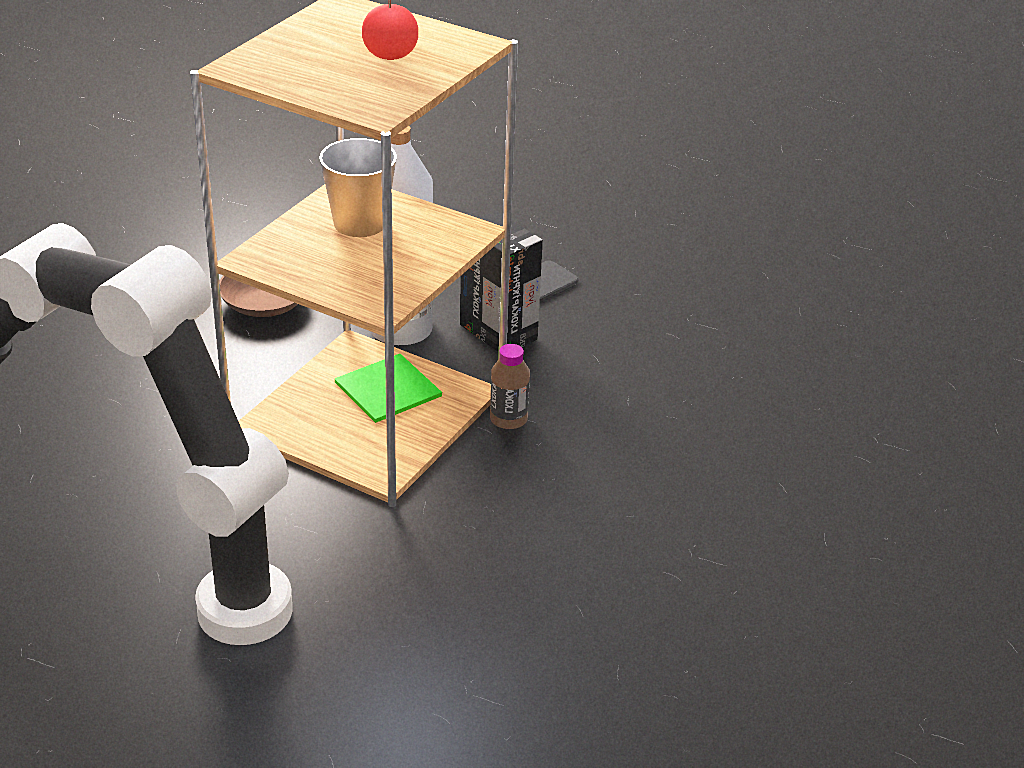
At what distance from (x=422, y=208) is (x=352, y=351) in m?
0.27

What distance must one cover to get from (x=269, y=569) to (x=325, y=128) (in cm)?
109.9

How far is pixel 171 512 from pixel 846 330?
3.199 ft

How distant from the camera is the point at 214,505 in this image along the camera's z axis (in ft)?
5.34

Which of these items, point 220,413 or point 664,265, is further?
point 664,265

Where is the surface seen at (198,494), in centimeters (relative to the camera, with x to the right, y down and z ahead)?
(-32.1, 11.3, 163.3)

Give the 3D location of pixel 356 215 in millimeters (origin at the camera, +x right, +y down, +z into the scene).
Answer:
(-186, -201, 1907)

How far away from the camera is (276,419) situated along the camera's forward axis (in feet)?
6.70

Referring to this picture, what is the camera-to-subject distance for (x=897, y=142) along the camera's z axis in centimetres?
270.8

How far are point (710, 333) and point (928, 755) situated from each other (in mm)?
761

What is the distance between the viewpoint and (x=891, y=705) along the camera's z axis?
1.70 meters

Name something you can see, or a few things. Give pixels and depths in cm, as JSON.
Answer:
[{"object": "cup", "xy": [355, 185], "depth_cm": 187.5}, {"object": "box", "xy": [487, 289], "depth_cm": 215.1}]

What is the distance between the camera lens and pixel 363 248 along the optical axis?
191.2 centimetres

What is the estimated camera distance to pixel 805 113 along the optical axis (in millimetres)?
2782

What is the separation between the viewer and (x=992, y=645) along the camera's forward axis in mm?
1779

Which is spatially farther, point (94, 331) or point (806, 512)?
point (94, 331)

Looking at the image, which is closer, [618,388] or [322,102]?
[322,102]

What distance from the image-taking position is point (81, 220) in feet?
7.96
